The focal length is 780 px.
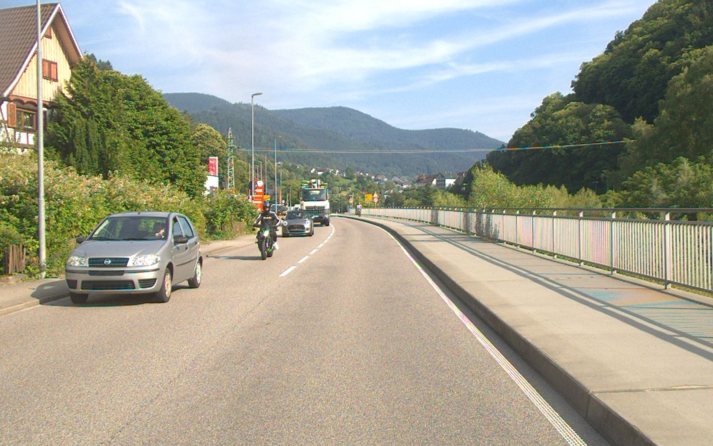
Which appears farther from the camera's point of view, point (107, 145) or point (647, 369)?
point (107, 145)

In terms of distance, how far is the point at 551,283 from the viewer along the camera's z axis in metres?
13.0

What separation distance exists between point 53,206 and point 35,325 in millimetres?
7602

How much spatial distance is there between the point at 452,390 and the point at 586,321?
2849 millimetres

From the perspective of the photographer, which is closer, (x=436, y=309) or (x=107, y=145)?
(x=436, y=309)

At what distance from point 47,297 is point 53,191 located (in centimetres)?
463

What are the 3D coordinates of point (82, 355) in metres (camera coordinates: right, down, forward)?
(-2.86, 1.32, 8.25)

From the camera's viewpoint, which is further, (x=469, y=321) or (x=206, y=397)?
(x=469, y=321)

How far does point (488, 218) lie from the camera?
98.5ft

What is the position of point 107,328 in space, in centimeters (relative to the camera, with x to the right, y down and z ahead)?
(-322, 130, 1019)

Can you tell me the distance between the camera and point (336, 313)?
11.5 metres

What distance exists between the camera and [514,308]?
34.1 feet

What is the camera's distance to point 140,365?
7.62m

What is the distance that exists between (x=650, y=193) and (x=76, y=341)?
69964 millimetres

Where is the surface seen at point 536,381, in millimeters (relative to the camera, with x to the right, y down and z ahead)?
(1618, 1355, 6973)

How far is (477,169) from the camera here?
1403 inches

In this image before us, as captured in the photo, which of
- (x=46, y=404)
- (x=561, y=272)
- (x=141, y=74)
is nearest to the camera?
(x=46, y=404)

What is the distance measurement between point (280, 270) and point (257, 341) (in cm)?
1024

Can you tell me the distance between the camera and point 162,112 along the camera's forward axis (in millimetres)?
43901

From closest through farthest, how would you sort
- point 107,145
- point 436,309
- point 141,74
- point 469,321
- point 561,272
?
point 469,321
point 436,309
point 561,272
point 107,145
point 141,74

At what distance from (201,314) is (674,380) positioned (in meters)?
7.25

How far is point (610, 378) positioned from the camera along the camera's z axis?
608 centimetres

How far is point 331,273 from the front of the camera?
18.4 m
